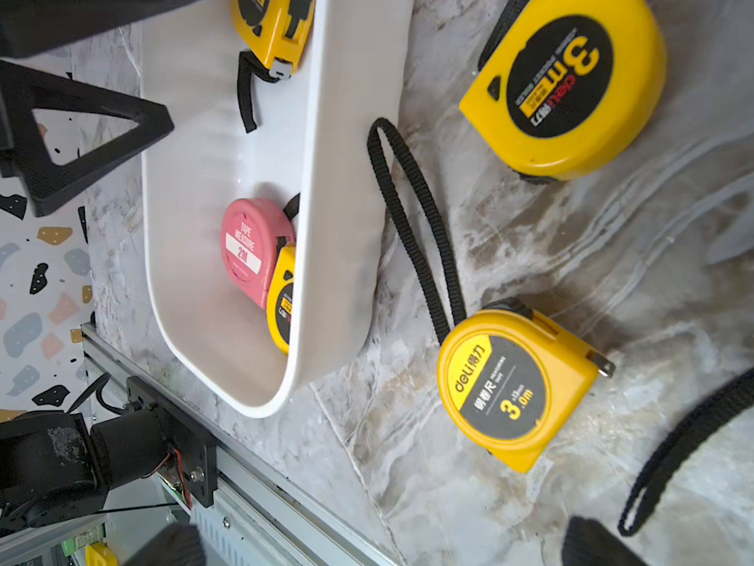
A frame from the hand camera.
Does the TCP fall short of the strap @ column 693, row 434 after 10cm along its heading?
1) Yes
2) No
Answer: 2
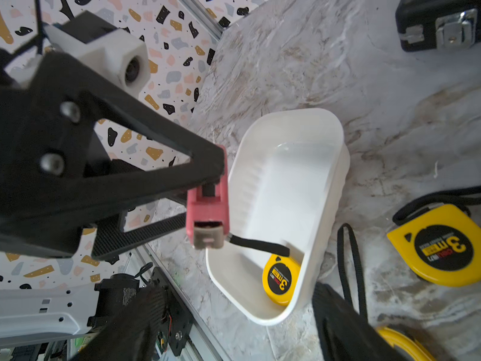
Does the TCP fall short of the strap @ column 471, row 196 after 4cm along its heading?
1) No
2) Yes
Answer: 2
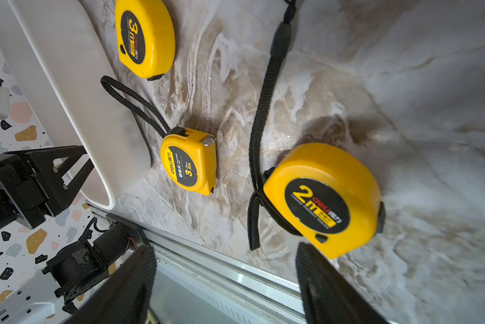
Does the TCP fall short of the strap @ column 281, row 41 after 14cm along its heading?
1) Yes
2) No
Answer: 2
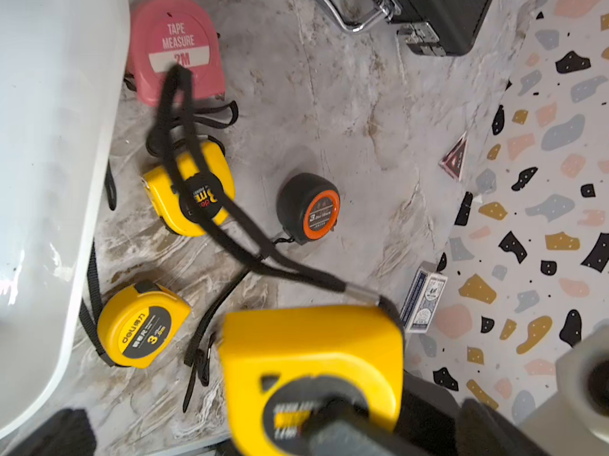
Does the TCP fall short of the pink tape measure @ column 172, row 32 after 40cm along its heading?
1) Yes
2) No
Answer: 2
